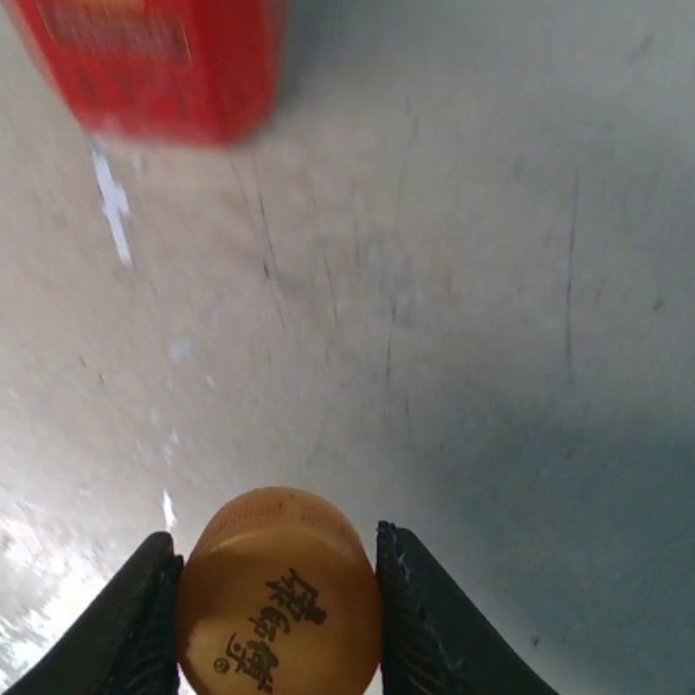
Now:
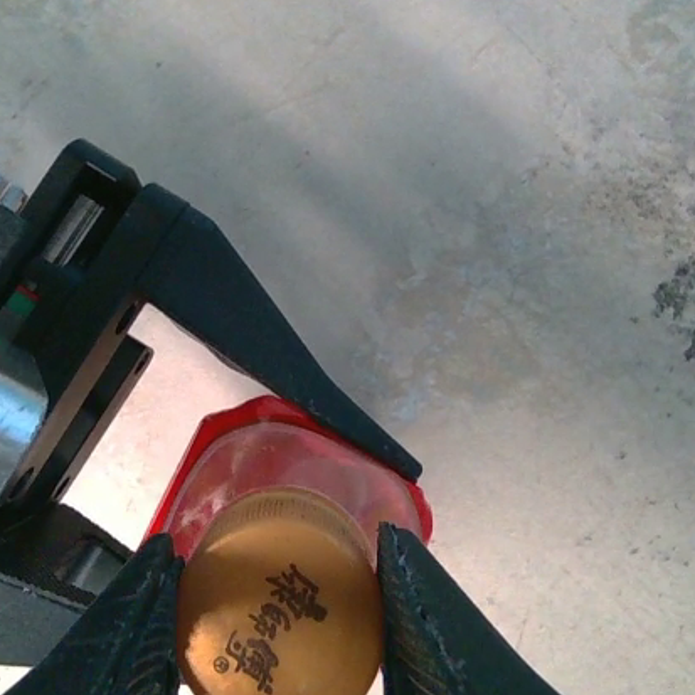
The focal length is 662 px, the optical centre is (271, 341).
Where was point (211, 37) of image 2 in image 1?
out of view
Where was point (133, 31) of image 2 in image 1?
out of view
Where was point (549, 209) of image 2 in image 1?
out of view
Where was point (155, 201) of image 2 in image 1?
moved
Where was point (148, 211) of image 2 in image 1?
moved
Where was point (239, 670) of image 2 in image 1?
moved
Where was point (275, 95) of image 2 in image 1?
out of view
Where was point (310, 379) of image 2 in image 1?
moved
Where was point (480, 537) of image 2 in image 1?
[480, 82]
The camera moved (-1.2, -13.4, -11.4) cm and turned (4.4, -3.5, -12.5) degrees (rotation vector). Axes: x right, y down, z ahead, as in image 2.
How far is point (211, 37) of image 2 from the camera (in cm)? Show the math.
In image 1: out of view, so can't triangulate
Depth ≈ 35.5 cm
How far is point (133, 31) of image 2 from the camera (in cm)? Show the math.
In image 1: out of view, so can't triangulate
Depth ≈ 35.8 cm
